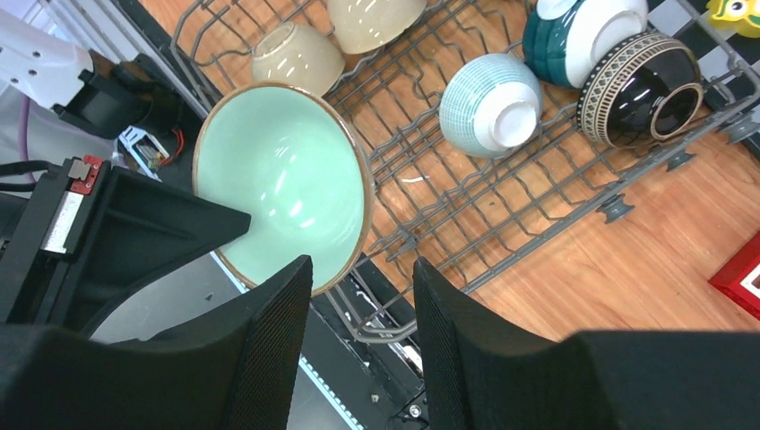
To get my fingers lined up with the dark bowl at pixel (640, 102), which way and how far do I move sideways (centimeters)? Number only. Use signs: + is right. 23.9
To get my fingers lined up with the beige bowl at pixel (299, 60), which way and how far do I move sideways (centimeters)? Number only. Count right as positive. -7.9
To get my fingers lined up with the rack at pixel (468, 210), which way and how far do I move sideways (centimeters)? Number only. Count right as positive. 11.5
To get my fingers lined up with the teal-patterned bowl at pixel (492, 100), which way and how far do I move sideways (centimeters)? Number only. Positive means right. 11.6
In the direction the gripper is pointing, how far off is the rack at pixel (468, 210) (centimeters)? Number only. 22.0
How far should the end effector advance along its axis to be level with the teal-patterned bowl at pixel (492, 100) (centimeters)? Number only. 23.9
